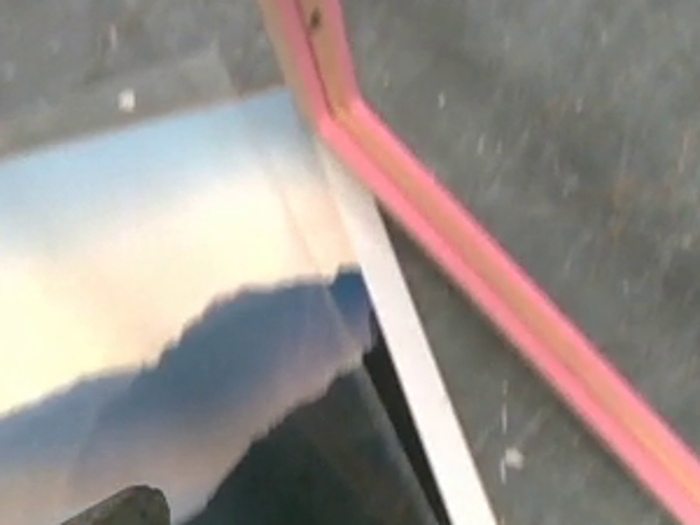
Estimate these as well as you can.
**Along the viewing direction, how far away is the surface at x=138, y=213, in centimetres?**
About 43.5 cm.

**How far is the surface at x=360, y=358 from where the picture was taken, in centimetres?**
Approximately 41.5 cm.

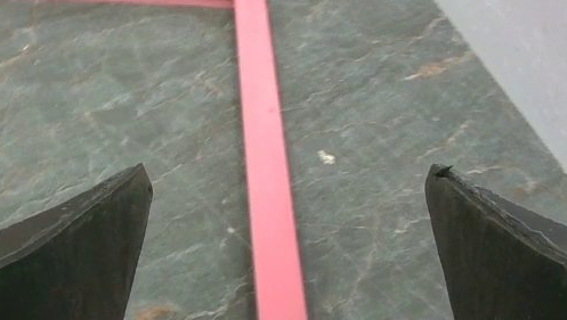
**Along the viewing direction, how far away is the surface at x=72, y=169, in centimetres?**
About 25.4 cm.

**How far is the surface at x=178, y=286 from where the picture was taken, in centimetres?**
Approximately 22.9 cm.

